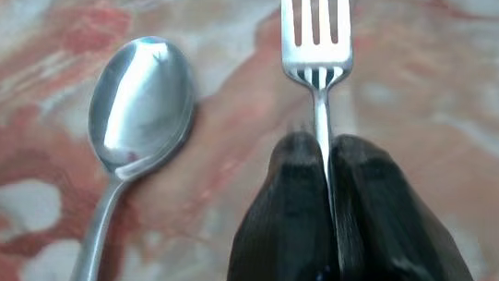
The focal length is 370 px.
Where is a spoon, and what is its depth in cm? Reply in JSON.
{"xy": [143, 103], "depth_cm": 13.2}
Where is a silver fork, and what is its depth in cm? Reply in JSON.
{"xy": [319, 65], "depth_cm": 13.8}
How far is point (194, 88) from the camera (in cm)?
14.8
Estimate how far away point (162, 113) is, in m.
0.13
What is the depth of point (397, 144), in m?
0.12
